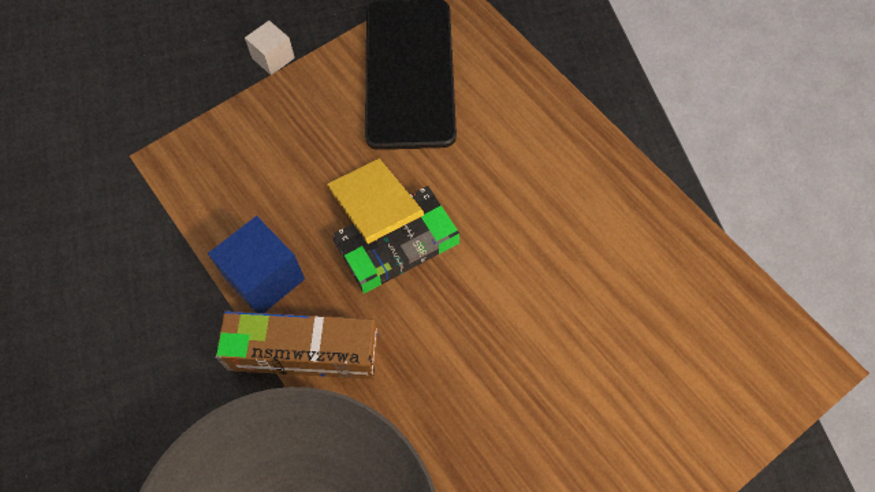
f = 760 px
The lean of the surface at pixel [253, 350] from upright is 89 deg.
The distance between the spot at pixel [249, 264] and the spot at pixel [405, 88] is 197 millimeters.
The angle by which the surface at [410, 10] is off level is 0 deg.
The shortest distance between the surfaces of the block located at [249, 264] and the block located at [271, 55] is 154 millimeters.
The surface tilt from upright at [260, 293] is 1 deg.
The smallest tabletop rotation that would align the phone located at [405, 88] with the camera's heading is 1 deg.
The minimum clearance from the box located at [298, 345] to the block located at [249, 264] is 8 millimeters.
